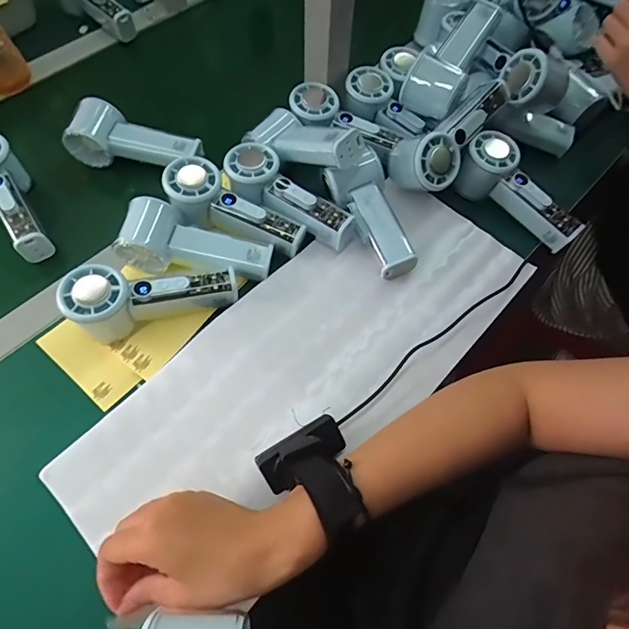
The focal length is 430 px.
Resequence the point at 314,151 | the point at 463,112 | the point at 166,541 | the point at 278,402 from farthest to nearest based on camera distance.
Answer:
1. the point at 463,112
2. the point at 314,151
3. the point at 278,402
4. the point at 166,541

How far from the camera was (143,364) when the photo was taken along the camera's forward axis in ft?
1.337

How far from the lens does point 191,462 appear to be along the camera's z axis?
36.1 cm

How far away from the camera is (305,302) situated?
43.0 centimetres

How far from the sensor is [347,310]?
1.419ft

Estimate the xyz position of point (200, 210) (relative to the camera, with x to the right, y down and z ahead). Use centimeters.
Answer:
(-11.9, -10.8, 44.3)

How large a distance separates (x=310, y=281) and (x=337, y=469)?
20.6 cm

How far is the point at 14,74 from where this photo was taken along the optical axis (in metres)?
0.552

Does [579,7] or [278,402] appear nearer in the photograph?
[278,402]

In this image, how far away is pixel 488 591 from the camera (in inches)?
10.44

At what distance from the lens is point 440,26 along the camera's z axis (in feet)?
1.890

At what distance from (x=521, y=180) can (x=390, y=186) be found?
0.143 metres

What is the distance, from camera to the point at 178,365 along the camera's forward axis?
15.50 inches

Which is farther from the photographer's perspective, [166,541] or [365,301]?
[365,301]

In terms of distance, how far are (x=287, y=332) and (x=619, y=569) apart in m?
0.286

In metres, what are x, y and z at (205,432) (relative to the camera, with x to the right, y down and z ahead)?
(-0.095, 0.103, 0.372)

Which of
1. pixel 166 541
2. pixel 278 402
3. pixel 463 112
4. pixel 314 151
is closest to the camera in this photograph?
pixel 166 541

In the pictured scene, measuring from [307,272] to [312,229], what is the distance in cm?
4.7

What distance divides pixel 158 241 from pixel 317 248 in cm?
16.2

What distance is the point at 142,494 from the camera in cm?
35.0

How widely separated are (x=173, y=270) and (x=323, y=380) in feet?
0.636

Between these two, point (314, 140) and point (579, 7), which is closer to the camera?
point (314, 140)

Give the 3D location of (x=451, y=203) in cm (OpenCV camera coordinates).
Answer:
(15.8, -12.9, 49.2)
